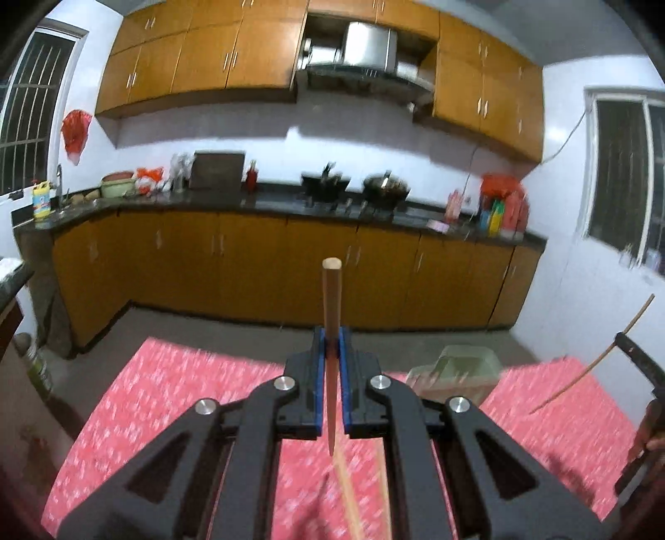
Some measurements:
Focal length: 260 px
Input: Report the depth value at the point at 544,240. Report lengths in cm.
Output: 149 cm
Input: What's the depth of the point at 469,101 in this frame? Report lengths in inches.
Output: 50 in
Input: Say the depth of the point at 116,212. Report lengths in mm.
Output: 1159 mm
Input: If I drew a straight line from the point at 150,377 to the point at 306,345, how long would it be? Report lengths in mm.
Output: 1173 mm
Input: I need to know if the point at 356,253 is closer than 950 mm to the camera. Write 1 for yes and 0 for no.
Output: 0
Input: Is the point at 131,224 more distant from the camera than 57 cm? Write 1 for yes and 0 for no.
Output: 1
